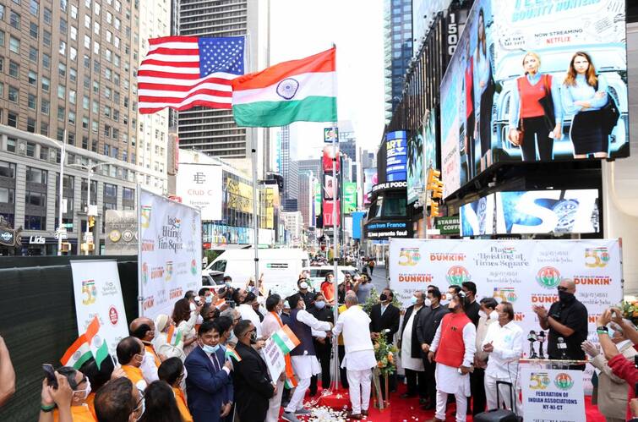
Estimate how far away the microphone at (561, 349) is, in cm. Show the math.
Opposite edges: (561, 336), (561, 359)
Real size across the view ≈ 33.5 cm
Size in pixels = 359 - 336 = 23 px
Focal length ≈ 510 px
Distance = focal length × real size / size in pixels = 510 × 33.5 / 23 = 742.8 cm
